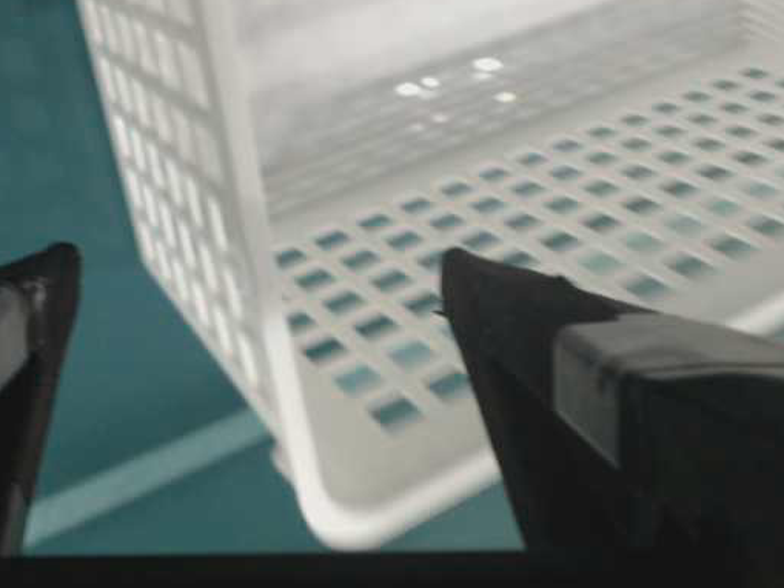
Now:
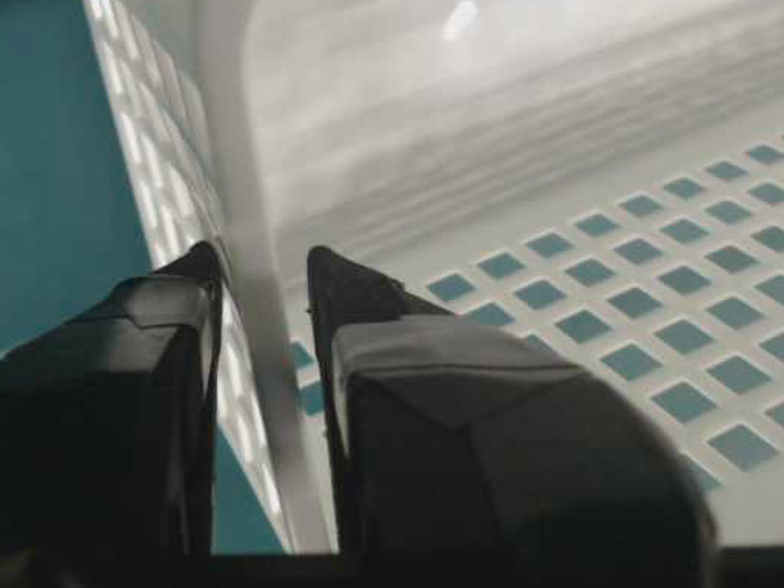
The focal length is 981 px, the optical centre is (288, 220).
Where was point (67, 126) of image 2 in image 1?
[125, 302]
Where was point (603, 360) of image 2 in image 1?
hidden
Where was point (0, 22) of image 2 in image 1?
[79, 228]
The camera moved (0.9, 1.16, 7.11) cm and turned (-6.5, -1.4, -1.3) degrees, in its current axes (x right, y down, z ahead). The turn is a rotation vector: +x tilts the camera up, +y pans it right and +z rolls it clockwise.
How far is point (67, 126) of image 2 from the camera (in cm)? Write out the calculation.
Same point in image 1: (125, 302)
Lens distortion: small
Without the rotation = (125, 302) rotated by (6.5, 1.4, 1.3) degrees = (149, 187)
Disparity in x = 149 - 67 = 82 px
Pixels from centre = 149 - 288 = -139 px
Depth = (focal length * move right - pixels from centre * move ahead) / disparity = (981 * 0.9 - (-139) * 7.11) / 82 = (882.9 - (-988.29)) / 82 = 1871.19 / 82 = 22.8 cm
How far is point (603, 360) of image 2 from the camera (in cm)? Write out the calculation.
Same point in image 1: hidden, so can't triangulate
Depth by eye: about 23.6 cm
